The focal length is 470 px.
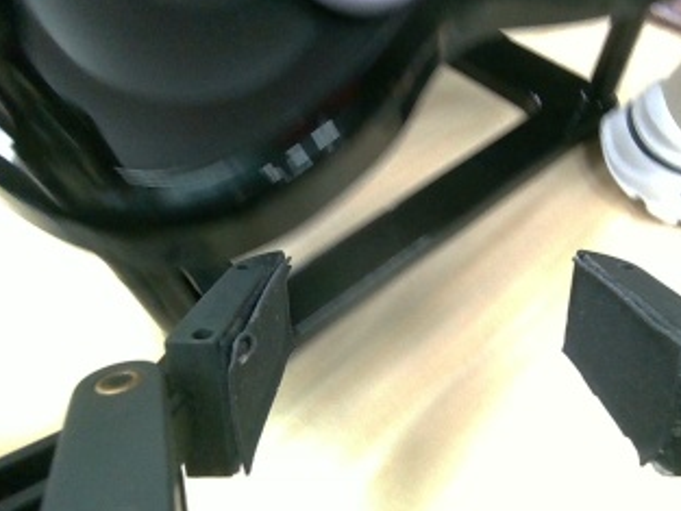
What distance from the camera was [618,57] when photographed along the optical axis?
236 millimetres

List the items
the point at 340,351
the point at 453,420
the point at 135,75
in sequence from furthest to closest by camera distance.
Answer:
the point at 340,351
the point at 453,420
the point at 135,75

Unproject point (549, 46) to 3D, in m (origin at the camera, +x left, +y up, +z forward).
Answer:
(-0.150, 0.150, 0.325)

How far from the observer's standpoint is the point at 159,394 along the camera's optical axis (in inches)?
2.52

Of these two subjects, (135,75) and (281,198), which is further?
(135,75)

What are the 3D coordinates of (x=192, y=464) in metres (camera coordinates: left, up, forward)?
(0.022, -0.031, 0.073)

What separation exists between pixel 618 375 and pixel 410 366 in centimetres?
11.9

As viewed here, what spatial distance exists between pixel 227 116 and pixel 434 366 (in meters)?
0.125

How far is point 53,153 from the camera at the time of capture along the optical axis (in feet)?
0.336

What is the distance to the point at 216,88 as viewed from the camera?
5.27 inches

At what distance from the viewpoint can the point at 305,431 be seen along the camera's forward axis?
182 mm

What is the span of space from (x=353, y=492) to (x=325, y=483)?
11mm

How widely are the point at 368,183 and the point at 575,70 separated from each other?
174 millimetres

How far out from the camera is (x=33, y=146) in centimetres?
10.1

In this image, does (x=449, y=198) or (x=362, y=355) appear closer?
(x=362, y=355)

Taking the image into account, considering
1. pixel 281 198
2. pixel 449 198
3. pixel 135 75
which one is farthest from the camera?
pixel 449 198

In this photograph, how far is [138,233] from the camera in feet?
0.362

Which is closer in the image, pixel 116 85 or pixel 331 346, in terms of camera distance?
pixel 116 85

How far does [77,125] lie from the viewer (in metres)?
0.103

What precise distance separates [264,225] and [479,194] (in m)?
0.149

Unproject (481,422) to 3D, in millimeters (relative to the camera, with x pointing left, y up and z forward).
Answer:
(-55, -65, 177)

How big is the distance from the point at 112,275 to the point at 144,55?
13.2 cm

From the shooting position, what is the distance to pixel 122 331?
8.53 inches
